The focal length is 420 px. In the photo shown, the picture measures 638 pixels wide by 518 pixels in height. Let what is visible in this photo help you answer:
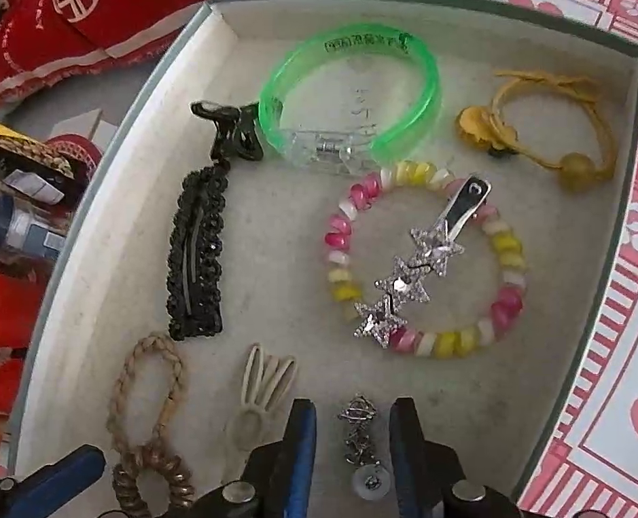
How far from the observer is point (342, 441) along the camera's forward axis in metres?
0.133

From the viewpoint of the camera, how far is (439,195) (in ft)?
0.470

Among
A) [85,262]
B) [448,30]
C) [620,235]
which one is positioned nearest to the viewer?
[620,235]

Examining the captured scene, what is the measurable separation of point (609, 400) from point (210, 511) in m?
0.122

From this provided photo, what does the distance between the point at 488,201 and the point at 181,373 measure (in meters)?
0.136

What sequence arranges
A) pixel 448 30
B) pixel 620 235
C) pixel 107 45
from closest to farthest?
pixel 620 235
pixel 448 30
pixel 107 45

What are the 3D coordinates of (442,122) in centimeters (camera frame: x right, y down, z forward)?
(4.6, -5.3, 15.0)

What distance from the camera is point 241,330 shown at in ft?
0.524

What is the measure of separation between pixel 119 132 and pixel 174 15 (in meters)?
1.031

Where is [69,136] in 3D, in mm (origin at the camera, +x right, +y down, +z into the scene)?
(-478, -246, 678)

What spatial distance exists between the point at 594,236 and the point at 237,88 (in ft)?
0.583

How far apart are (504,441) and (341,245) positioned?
0.086 metres

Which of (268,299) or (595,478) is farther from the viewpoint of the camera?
(268,299)

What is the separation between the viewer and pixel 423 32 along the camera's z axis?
0.507ft

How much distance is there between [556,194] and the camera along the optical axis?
127 mm

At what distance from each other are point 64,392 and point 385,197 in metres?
0.195

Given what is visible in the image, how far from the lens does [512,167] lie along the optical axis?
0.445ft

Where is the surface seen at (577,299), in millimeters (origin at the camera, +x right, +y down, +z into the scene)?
(81, 11, 114)

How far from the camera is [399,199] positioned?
149 mm

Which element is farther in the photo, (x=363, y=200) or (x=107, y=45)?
(x=107, y=45)

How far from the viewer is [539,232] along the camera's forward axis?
12.6 centimetres

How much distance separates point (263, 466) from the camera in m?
0.089

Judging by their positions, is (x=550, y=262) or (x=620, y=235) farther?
(x=550, y=262)
